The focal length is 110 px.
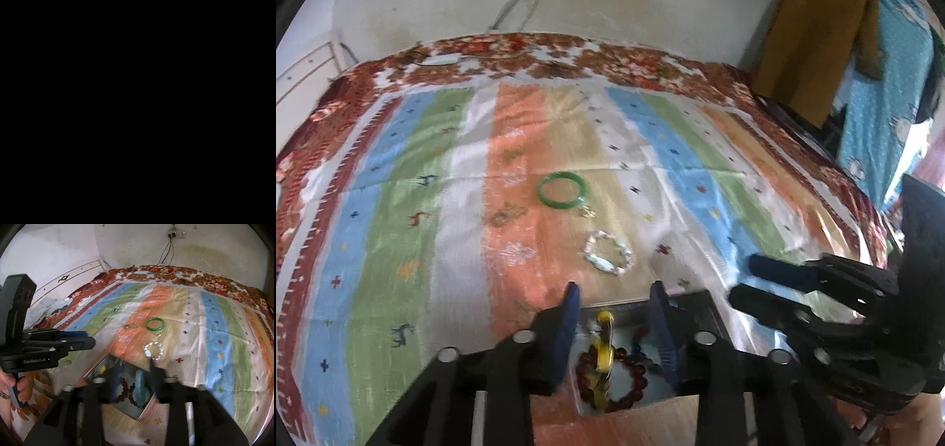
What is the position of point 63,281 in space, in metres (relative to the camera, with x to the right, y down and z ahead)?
(-0.721, -0.540, 0.758)

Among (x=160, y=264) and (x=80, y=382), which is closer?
(x=80, y=382)

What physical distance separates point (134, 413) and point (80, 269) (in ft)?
4.29

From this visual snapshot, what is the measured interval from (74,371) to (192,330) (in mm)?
421

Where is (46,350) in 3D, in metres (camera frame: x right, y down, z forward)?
(-0.091, 0.014, 0.077)

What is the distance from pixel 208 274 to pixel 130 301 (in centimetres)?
82.6

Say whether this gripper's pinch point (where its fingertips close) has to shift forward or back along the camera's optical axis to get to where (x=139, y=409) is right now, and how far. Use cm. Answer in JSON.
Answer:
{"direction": "forward", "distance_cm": 6.3}

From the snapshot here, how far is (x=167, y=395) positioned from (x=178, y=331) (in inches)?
12.32

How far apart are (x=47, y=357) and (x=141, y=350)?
0.27 meters

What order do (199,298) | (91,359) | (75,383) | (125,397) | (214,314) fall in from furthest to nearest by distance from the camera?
(199,298), (214,314), (91,359), (75,383), (125,397)

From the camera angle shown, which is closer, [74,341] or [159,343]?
[74,341]

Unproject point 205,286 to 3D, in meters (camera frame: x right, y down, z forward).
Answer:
(0.538, -0.382, 0.621)

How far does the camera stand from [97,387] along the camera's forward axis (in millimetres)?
68

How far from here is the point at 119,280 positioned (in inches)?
34.22

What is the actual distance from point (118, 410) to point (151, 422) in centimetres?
7.9

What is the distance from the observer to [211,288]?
1.966ft

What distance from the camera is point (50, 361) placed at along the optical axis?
0.254 ft

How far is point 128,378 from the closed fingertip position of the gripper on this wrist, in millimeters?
143

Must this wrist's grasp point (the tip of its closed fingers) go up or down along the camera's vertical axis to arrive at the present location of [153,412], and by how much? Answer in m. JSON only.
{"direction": "down", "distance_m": 0.127}

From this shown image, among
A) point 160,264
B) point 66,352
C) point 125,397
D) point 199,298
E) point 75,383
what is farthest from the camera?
point 160,264

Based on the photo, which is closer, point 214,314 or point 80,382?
point 80,382

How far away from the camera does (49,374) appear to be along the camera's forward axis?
24.2cm

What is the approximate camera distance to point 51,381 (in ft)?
0.75

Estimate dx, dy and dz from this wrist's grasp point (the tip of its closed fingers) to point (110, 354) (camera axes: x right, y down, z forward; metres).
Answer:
(-0.063, 0.007, 0.108)

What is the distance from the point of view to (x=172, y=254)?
2.518 ft

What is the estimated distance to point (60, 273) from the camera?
2.292 ft

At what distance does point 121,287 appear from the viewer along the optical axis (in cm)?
73.4
